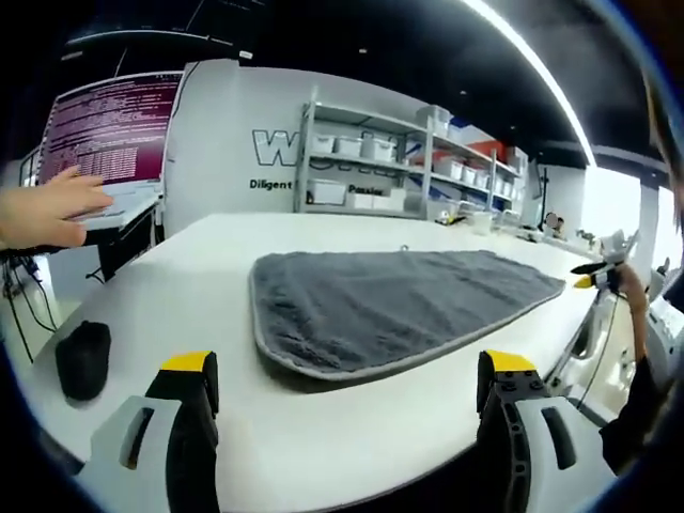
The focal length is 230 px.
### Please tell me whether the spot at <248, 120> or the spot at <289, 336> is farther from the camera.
The spot at <248, 120>.

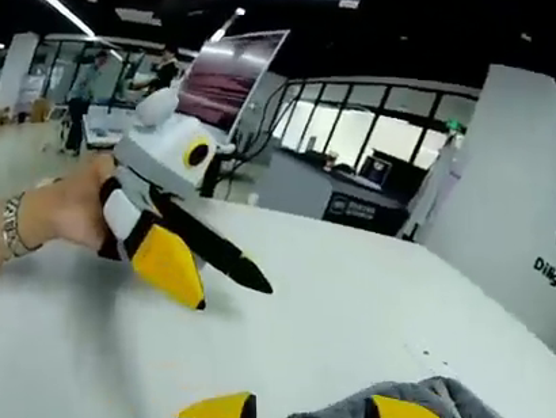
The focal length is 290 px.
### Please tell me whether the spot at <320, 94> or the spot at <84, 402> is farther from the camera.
The spot at <320, 94>.

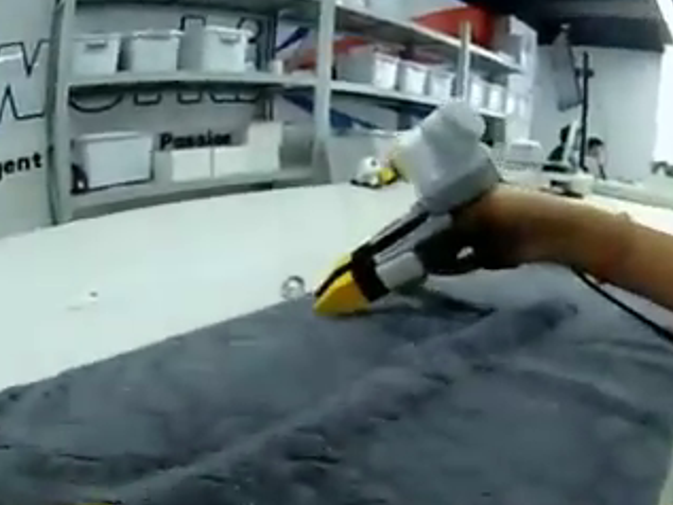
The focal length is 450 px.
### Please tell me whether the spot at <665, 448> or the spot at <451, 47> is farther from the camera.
The spot at <451, 47>.

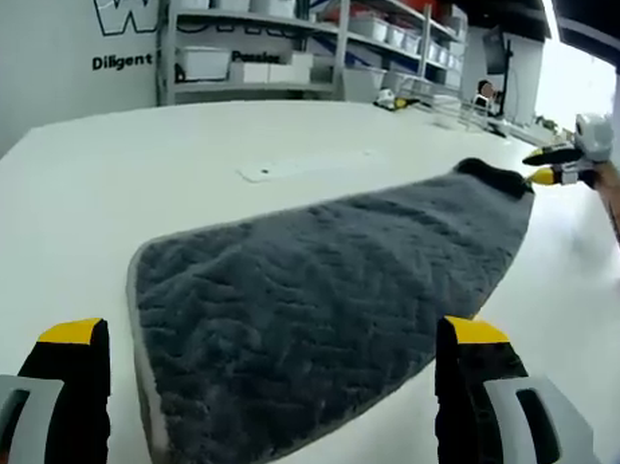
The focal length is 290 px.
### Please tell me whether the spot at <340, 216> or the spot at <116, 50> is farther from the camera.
The spot at <116, 50>.

